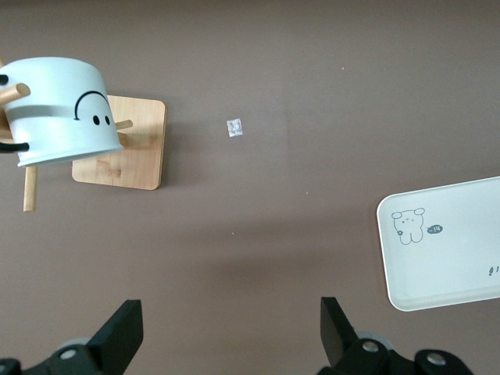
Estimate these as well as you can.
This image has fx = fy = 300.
Input: For someone facing the lens head-on, which arm, left or right, could reach the cup without crossing their body?
Output: Right.
Input: If someone slid the wooden block @ <134, 167> farther out on the gripper's same side, would it move right or left as seen by the camera?
Output: Left.
Input: A robot must reject the incorrect claim about distance to the camera. Which does it reject: the wooden block @ <134, 167> is nearer or the cup is nearer?
Output: The wooden block is nearer.
